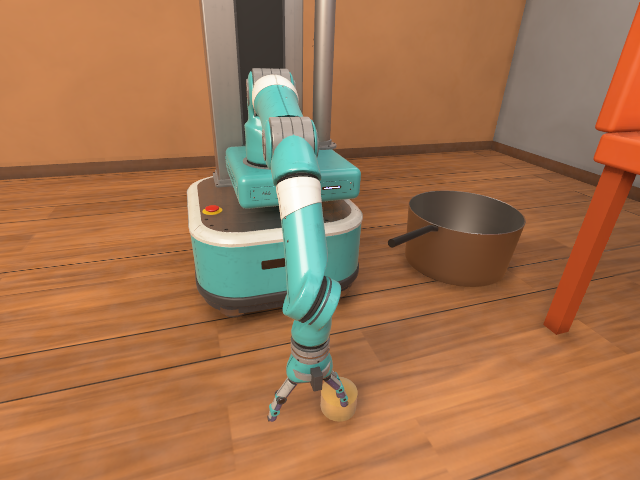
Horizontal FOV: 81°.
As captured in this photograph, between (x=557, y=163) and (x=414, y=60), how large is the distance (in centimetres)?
101.5

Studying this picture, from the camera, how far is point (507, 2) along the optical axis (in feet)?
7.21

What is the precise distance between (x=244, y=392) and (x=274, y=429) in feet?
0.34

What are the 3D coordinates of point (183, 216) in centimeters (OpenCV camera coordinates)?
(-54.0, -9.3, 148.3)

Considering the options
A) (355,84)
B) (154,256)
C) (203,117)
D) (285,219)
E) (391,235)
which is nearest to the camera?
(285,219)

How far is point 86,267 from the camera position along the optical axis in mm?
1136

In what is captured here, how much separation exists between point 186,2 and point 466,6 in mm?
1522

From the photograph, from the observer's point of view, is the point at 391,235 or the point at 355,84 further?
the point at 355,84

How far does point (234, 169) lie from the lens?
88.8 cm

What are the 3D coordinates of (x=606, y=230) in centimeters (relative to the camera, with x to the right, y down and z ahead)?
(61.2, -2.0, 80.1)

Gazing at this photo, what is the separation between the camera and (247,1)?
910 millimetres

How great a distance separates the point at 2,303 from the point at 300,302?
36.75 inches

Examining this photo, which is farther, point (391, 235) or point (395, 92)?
point (395, 92)

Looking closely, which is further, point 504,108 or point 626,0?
point 504,108

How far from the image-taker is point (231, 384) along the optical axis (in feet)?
2.51

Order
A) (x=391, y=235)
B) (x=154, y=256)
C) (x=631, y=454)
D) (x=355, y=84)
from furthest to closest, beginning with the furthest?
(x=355, y=84), (x=391, y=235), (x=154, y=256), (x=631, y=454)

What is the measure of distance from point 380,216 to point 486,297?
0.59m

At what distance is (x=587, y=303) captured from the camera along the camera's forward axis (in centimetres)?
104.6

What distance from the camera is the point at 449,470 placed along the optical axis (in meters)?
0.62

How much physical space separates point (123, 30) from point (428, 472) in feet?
6.60

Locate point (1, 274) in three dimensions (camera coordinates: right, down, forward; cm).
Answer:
(-92.5, 10.0, 108.9)

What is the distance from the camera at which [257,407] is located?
0.72 metres

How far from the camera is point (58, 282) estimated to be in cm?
106.2
